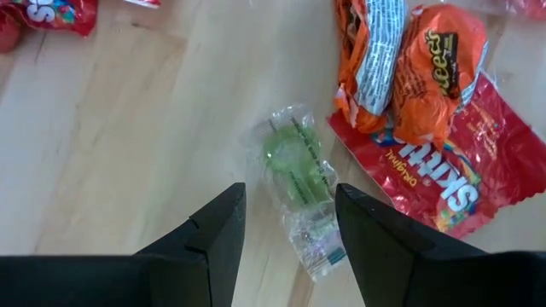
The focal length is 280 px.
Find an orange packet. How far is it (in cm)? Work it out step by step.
Location: (444, 43)
Opposite edges: (397, 63), (474, 88)
Span in the image = √((474 - 397)² + (88 - 63)²) = 81 px
True span ≈ 3.4 cm
Distance from the camera = focal length × true span / span in the image = 280 × 3.4 / 81 = 11.8 cm
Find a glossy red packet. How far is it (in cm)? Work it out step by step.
Location: (450, 187)
Opposite edges: (387, 194), (503, 100)
Span in the image = √((503 - 387)² + (194 - 100)²) = 149 px
True span ≈ 7.1 cm
Distance from the camera = focal length × true span / span in the image = 280 × 7.1 / 149 = 13.3 cm
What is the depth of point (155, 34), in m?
0.146
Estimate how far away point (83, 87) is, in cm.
14.6
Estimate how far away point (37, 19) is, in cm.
13.6
